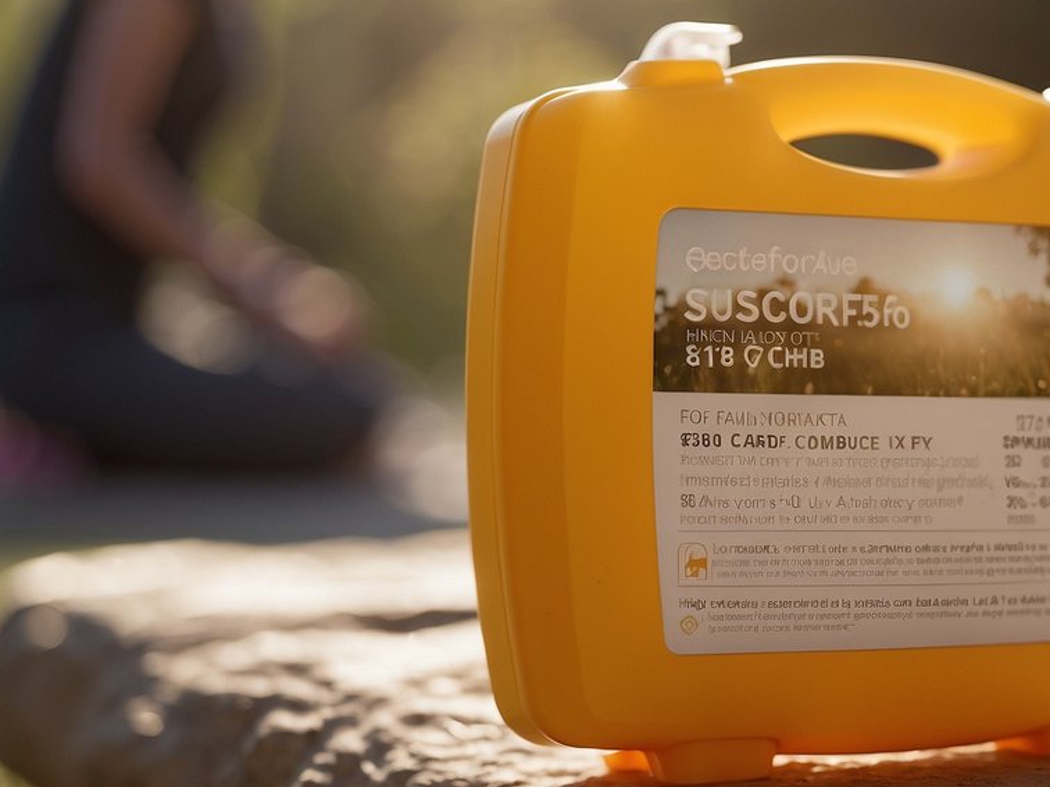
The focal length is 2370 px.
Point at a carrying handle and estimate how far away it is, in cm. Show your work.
Position in the image: (896, 107)
Edge pixels: (731, 79), (1034, 127)
Span in the image = sqrt((1034 - 731)^2 + (127 - 79)^2) = 307 px
True span: about 10.4 cm
Distance = focal length * true span / span in the image = 2370 * 10.4 / 307 = 80.3 cm
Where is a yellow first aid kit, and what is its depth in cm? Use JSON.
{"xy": [839, 415], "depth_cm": 77.6}
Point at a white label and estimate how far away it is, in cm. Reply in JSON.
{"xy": [889, 432], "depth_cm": 78.2}
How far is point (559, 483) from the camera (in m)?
0.752
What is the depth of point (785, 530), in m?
0.774
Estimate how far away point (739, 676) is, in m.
0.772
